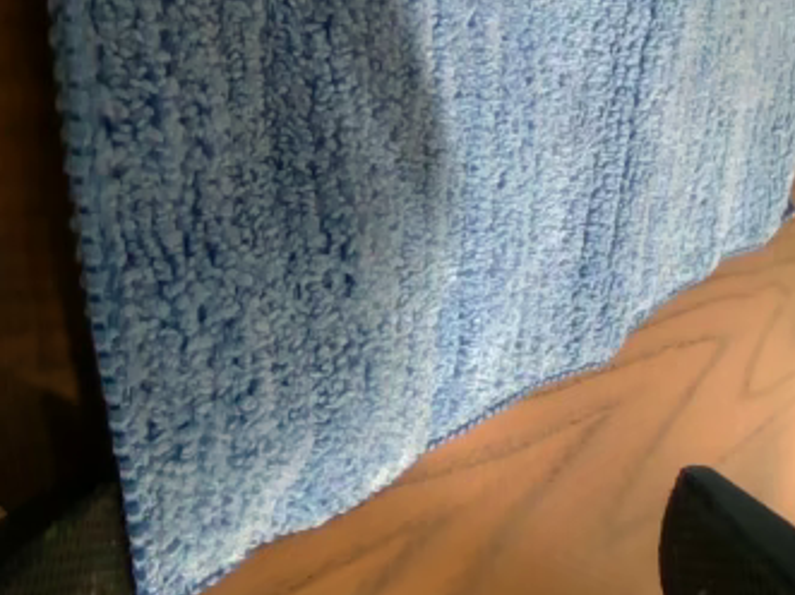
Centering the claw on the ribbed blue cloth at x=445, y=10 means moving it 0.8 centimetres to the right and 5.1 centimetres up.
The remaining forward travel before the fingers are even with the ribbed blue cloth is 4.0 centimetres.
